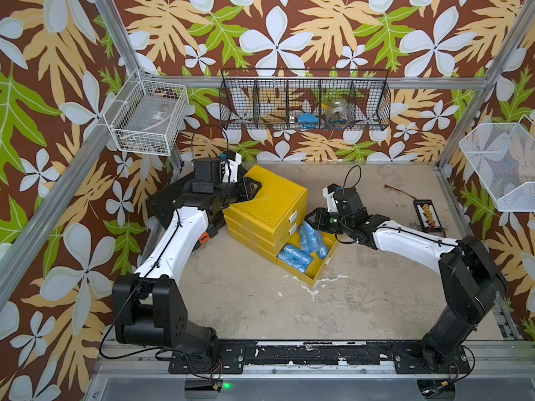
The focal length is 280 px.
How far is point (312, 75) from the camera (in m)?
0.95
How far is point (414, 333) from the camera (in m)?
0.81
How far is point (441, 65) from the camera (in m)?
0.93
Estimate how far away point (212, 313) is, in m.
0.84
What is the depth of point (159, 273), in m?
0.45
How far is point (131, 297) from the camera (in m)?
0.41
